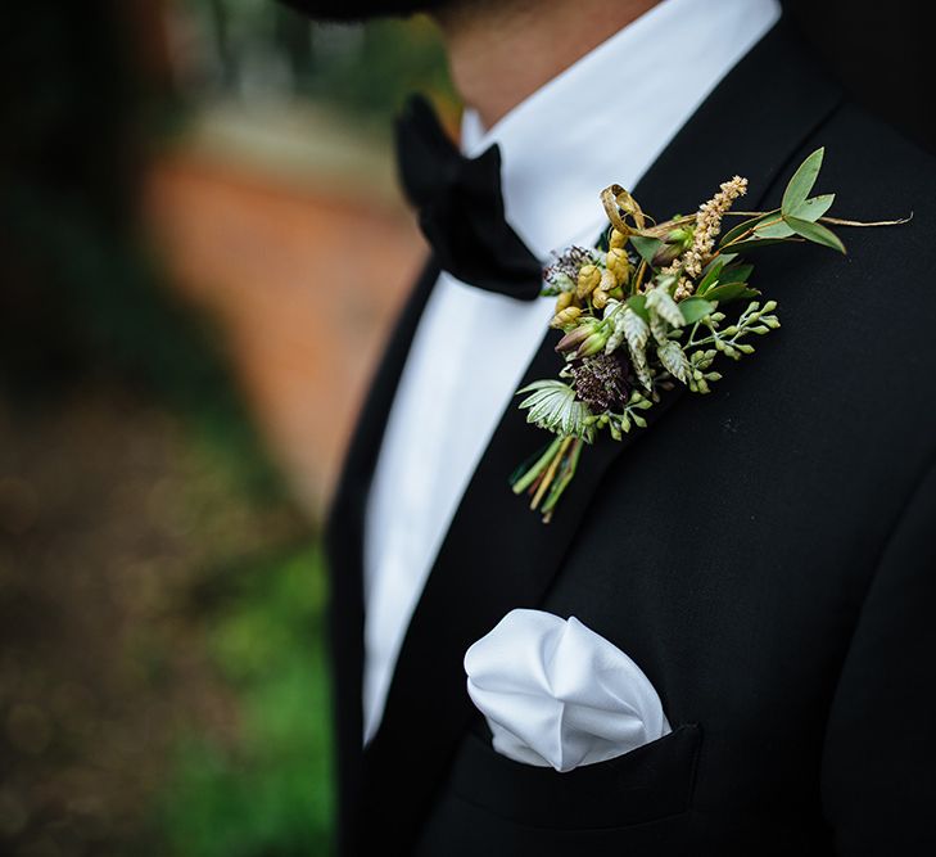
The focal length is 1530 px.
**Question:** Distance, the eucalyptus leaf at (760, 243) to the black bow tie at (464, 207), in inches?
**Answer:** 6.5 inches

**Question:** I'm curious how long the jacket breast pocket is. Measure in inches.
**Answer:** 3.6 inches

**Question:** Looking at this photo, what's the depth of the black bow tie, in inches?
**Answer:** 26.1 inches

